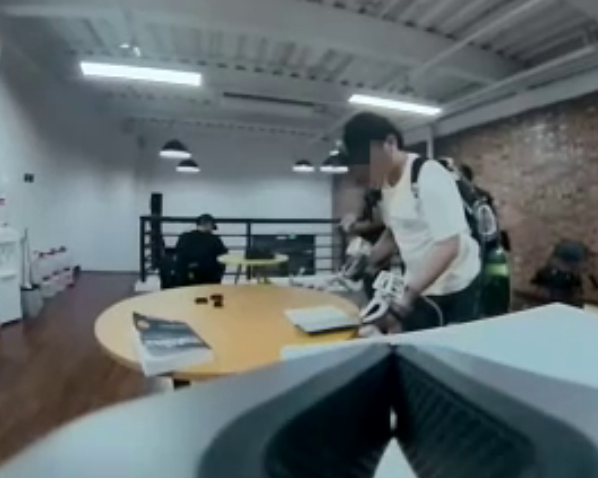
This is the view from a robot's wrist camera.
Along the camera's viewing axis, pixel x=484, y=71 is 285 cm out.
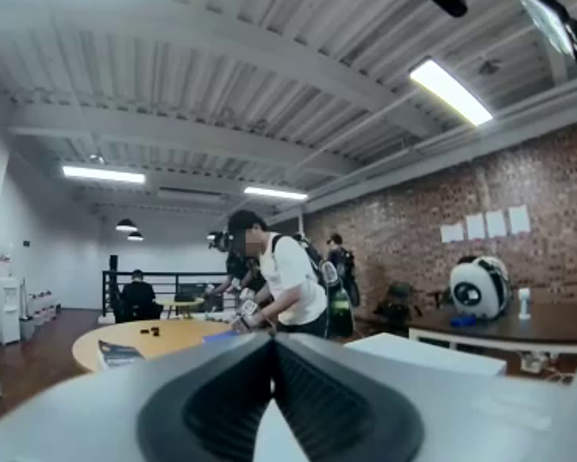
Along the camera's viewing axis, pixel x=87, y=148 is 267 cm out.
